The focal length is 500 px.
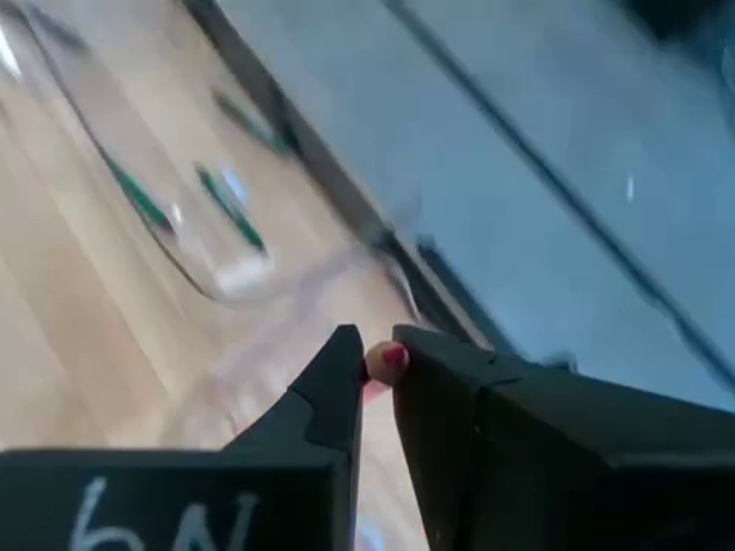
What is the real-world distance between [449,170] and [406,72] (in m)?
0.417

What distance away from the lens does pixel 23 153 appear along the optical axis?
1.185ft

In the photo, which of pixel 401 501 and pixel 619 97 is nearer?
pixel 401 501

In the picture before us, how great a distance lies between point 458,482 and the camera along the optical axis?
0.068m

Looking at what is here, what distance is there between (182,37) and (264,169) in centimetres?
16.2

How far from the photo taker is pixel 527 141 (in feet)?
6.102

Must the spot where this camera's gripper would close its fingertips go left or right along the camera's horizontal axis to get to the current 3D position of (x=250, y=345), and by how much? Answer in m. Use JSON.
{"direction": "left", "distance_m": 0.088}

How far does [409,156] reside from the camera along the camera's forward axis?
1570 mm

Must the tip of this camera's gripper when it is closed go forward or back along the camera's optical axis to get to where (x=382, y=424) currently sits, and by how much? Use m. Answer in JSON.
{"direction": "forward", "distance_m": 0.259}

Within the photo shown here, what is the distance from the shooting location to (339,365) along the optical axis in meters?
0.087

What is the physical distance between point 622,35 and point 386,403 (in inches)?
102.84

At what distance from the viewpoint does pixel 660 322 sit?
169.1cm

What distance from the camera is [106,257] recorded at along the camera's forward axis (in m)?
0.351

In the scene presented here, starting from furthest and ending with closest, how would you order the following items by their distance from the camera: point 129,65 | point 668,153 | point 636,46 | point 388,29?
point 636,46
point 668,153
point 388,29
point 129,65

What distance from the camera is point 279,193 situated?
42.2 cm

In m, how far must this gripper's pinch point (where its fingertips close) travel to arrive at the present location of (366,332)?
0.287

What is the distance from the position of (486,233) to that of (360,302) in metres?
1.223

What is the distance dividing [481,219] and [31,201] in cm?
137.4

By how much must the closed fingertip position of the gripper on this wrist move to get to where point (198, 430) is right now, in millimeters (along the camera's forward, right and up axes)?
(216, -115, -87)

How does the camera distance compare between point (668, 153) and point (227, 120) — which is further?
point (668, 153)

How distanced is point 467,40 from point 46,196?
77.54 inches

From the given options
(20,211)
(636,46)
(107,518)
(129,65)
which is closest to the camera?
(107,518)

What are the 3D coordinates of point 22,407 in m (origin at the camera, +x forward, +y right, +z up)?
(0.295, -0.219, -0.084)

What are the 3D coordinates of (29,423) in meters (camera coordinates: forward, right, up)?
(0.294, -0.212, -0.093)

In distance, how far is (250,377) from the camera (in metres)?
0.352

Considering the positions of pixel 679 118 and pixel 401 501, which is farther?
pixel 679 118

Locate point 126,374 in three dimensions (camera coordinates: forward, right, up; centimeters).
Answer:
(32.5, -16.4, -6.7)
